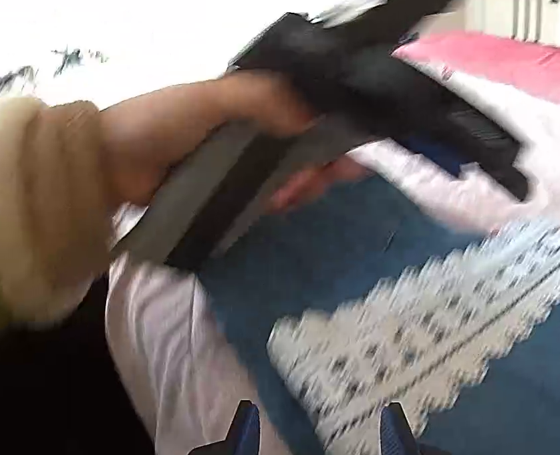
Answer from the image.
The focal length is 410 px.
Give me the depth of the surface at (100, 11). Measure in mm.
approx. 1416 mm

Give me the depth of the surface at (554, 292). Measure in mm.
approx. 185 mm

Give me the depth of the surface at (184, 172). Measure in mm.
approx. 174 mm

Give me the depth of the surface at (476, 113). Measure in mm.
approx. 158 mm

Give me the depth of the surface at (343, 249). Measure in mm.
approx. 252 mm

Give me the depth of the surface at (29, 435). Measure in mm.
approx. 244 mm

